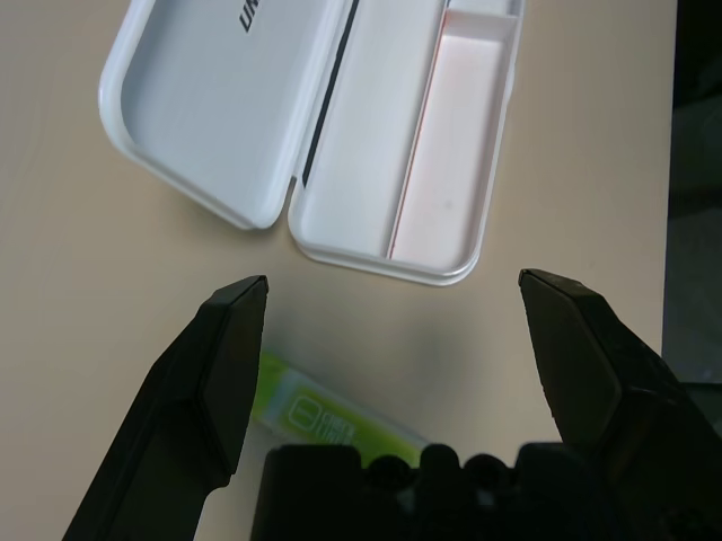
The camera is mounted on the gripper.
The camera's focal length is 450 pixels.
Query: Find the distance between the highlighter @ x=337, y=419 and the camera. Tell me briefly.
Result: That's 0.187 m.
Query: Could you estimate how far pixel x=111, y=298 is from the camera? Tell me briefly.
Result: Depth: 0.207 m.
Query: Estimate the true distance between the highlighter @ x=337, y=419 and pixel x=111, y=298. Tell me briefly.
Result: It's about 0.120 m.
